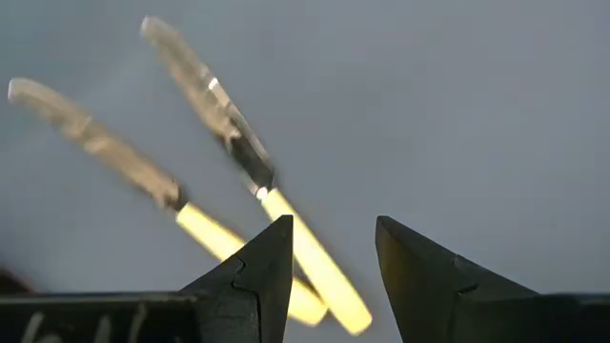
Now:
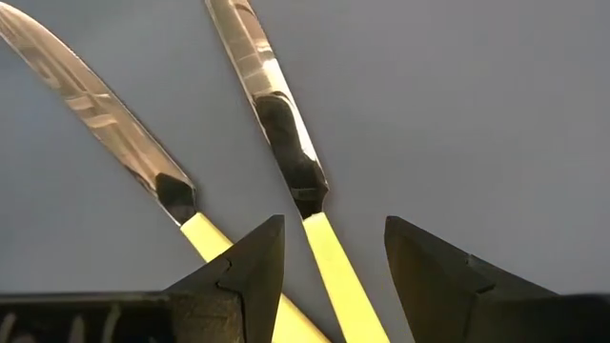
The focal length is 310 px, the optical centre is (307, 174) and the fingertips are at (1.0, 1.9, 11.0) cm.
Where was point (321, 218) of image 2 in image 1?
[275, 192]
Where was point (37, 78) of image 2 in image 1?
[43, 120]
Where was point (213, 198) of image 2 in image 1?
[194, 190]
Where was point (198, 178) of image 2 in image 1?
[181, 178]
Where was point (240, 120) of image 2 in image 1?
[200, 131]
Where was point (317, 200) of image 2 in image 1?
[270, 179]
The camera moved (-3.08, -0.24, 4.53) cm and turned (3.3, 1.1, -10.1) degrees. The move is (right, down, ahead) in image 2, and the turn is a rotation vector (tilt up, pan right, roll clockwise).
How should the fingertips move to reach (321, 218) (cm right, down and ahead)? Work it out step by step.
Match in image 1: (275, 192)
Lens distortion: small
Without the rotation = (275, 192) rotated by (-3.3, -1.1, 10.1) degrees = (265, 203)
Shift in x = 265 − 321 = -56 px
Pixels from centre = 265 − 307 = -42 px
Depth = (focal length × move right − pixels from centre × move ahead) ÷ shift = (310 × (-3.08) − (-42) × 4.53) ÷ (-56) = (-954.8 − (-190.26)) ÷ (-56) = -764.54 ÷ (-56) = 13.7 cm
Right of the camera = (x − centre x) × depth ÷ focal length = (321 − 307) × 13.7 ÷ 310 = 0.6 cm
Down from the camera = (y − centre y) × depth ÷ focal length = (218 − 174) × 13.7 ÷ 310 = 1.9 cm
From the fingertips = (right, down, depth) − fingertips = (0.6, 1.9, 13.7) − (1.0, 1.9, 11.0) = (-0.4, 0.0, 2.7) cm
Is that point where the fingertips would close? no
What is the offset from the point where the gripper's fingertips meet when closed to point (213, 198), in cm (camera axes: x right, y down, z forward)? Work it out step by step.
Match in image 1: (194, 190)
Lens distortion: small
Without the rotation = (194, 190) rotated by (-3.3, -1.1, 10.1) degrees = (184, 187)
Shift in x = 184 − 213 = -29 px
Pixels from centre = 184 − 307 = -123 px
Depth = (focal length × move right − pixels from centre × move ahead) ÷ shift = (310 × (-3.08) − (-123) × 4.53) ÷ (-29) = (-954.8 − (-557.19)) ÷ (-29) = -397.61 ÷ (-29) = 13.7 cm
Right of the camera = (x − centre x) × depth ÷ focal length = (213 − 307) × 13.7 ÷ 310 = -4.2 cm
Down from the camera = (y − centre y) × depth ÷ focal length = (198 − 174) × 13.7 ÷ 310 = 1.1 cm
From the fingertips = (right, down, depth) − fingertips = (-4.2, 1.1, 13.7) − (1.0, 1.9, 11.0) = (-5.2, -0.8, 2.7) cm
Is that point where the fingertips would close? no
